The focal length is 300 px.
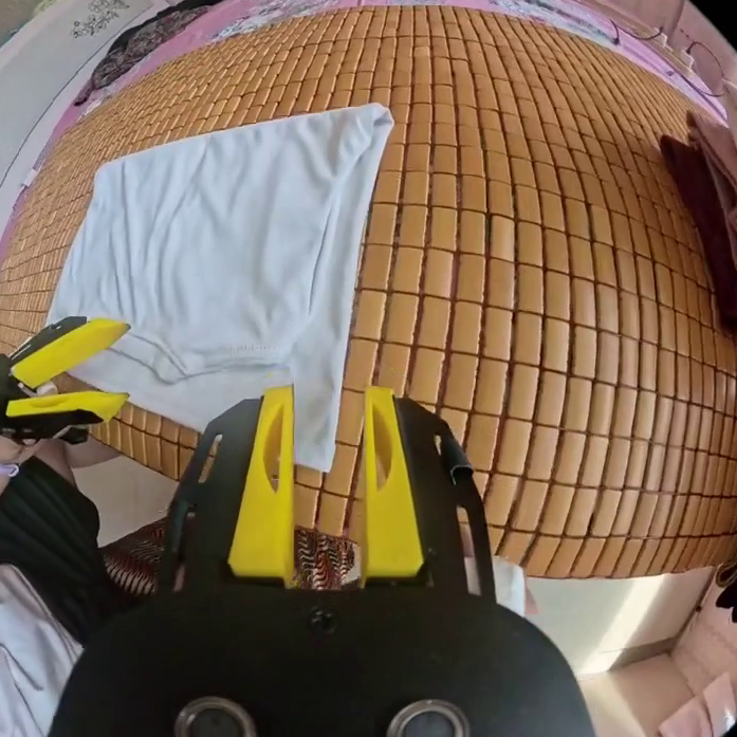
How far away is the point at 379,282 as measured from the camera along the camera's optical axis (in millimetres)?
231

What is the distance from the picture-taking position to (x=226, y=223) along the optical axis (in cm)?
26.2

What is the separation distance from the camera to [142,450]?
0.806 ft

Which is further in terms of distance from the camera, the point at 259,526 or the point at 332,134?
the point at 332,134

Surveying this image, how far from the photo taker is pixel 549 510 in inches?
7.56

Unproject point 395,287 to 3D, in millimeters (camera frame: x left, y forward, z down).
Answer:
(-22, 228, -63)

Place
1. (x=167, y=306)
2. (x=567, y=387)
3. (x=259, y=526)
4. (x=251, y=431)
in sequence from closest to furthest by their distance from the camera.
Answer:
(x=259, y=526), (x=251, y=431), (x=567, y=387), (x=167, y=306)

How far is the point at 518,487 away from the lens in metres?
0.198

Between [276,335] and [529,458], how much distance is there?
220 millimetres

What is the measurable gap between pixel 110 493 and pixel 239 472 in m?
1.381

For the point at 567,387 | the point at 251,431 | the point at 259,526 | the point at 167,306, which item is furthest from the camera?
the point at 167,306

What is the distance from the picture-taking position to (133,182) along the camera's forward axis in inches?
11.95

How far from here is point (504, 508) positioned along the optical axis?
0.197 m

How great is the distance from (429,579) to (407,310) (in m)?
0.193

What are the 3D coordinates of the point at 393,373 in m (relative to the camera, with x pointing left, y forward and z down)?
(-0.019, 0.220, 0.004)

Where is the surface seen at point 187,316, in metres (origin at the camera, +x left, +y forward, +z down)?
(0.175, 0.254, -0.053)

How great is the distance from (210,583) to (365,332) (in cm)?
19.7

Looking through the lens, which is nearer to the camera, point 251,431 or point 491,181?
point 251,431

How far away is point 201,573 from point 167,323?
0.933 feet

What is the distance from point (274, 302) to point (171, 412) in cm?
14.8

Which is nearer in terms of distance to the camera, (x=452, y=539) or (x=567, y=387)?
(x=452, y=539)

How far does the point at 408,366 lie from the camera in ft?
0.723

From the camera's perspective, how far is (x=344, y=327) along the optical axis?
0.748ft
